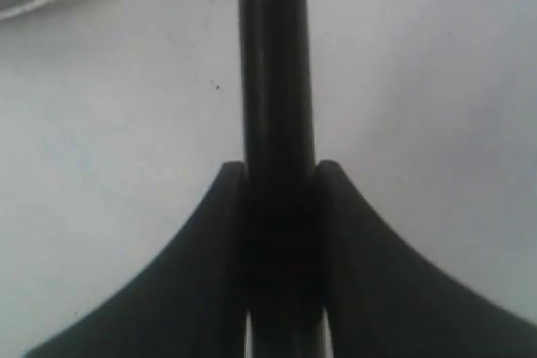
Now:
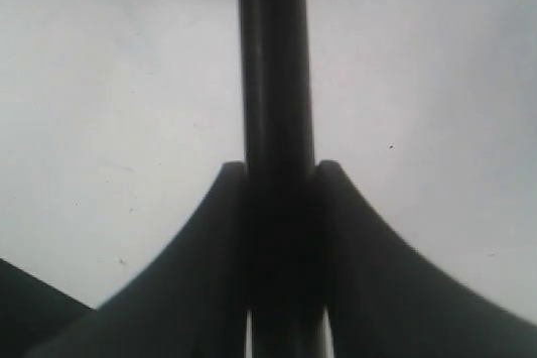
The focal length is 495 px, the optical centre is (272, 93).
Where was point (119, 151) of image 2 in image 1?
[43, 267]
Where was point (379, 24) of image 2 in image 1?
[337, 112]
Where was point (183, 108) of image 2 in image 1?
[117, 214]
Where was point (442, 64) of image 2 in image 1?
[411, 153]
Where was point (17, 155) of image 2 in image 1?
out of view
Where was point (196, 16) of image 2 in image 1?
[126, 110]
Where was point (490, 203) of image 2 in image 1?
hidden
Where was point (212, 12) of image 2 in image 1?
[144, 105]
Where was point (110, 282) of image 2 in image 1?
out of view
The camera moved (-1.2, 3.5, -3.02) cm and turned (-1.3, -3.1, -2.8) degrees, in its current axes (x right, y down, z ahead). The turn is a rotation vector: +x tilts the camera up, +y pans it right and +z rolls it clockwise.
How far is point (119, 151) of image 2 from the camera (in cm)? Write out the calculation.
Match in image 1: (43, 267)
Lens distortion: small
Corrected for the turn = (43, 267) rotated by (1.3, 3.1, 2.8) degrees = (69, 240)
Shift in y = 240 − 151 = 89 px
Pixels from centre = 240 − 93 = 147 px
Depth = (focal length × move down − pixels from centre × move ahead) / shift = (495 × 3.5 − 147 × (-3.02)) / 89 = (1732.5 − (-443.94)) / 89 = 2176.44 / 89 = 24.5 cm
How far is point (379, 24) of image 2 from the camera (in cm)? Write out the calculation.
Match in image 1: (337, 112)
Lens distortion: small
Corrected for the turn = (337, 112) rotated by (1.3, 3.1, 2.8) degrees = (364, 105)
Shift in y = 105 − 24 = 81 px
Pixels from centre = 105 − 93 = 12 px
Depth = (focal length × move down − pixels from centre × move ahead) / shift = (495 × 3.5 − 12 × (-3.02)) / 81 = (1732.5 − (-36.24)) / 81 = 1768.74 / 81 = 21.8 cm
